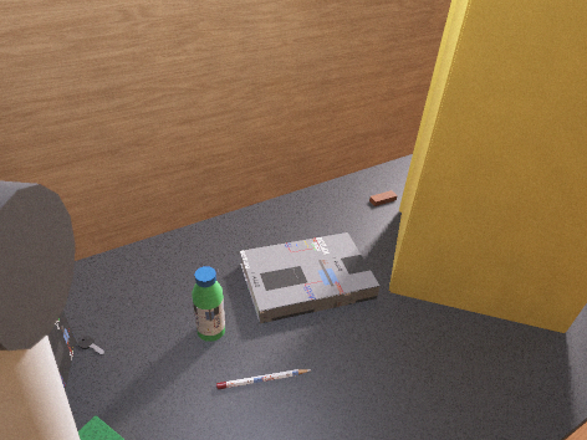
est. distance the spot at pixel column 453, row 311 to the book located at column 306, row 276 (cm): 26.5
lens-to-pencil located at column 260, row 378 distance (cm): 67.7
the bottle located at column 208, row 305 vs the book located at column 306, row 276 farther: book
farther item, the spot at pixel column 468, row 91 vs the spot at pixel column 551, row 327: spot at pixel column 551, row 327
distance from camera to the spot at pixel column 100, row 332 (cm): 73.7
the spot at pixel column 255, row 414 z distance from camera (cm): 64.3
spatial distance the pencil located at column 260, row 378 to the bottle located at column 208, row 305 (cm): 13.3
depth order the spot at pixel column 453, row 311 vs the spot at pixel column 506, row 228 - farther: spot at pixel column 453, row 311
